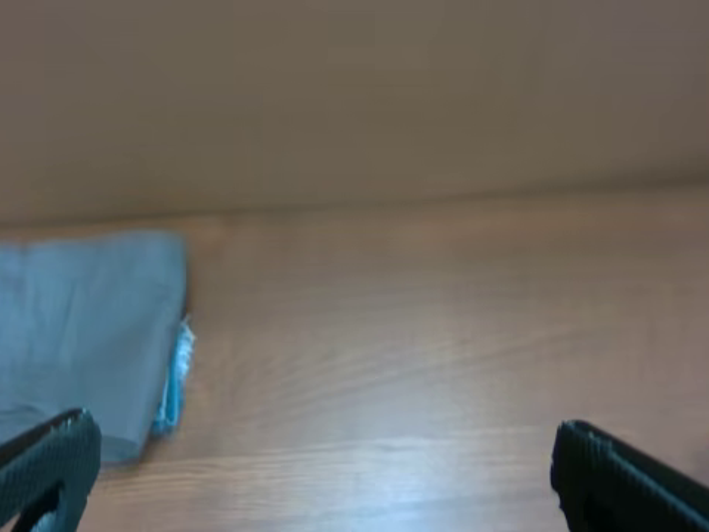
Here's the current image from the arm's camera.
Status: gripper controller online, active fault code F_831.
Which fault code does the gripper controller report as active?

The active fault code is F_831.

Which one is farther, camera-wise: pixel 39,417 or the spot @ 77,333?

the spot @ 77,333

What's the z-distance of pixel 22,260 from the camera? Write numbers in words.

five hundred sixty-eight millimetres

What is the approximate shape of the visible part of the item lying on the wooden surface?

Its visible part is roughly rectangular.

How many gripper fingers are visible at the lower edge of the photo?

Two gripper fingers

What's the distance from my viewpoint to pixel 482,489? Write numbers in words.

five hundred fifty millimetres

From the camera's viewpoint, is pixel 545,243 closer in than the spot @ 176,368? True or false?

false

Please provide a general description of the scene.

A blue-grey folded fabric item with a brighter blue frayed edge lies at the left on a brown wooden surface. A plain brownish surface extends across the top of the view, and dark gripper fingers appear at the lower left and lower right corners. Light reflects off the wooden surface near the bottom.

